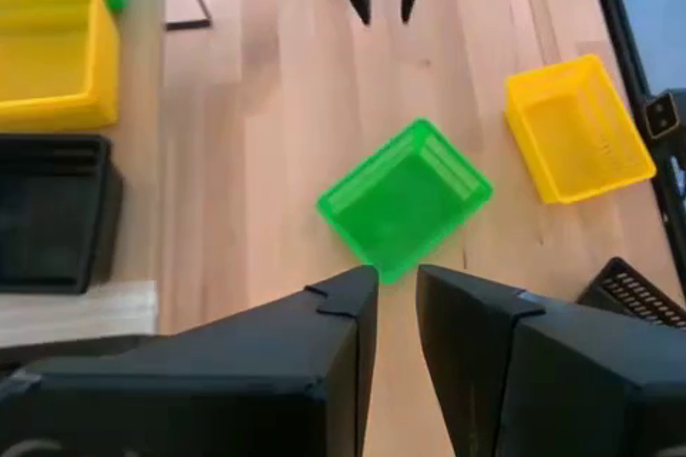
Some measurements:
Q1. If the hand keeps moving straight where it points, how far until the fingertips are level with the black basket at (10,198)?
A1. About 24.9 cm, forward only.

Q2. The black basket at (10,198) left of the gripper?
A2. yes

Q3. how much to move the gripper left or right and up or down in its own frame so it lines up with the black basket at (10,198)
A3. It's 28.6 cm to the left and 6.1 cm down.

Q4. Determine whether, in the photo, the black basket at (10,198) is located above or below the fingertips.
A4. The black basket at (10,198) appears above the fingertips in the photo.

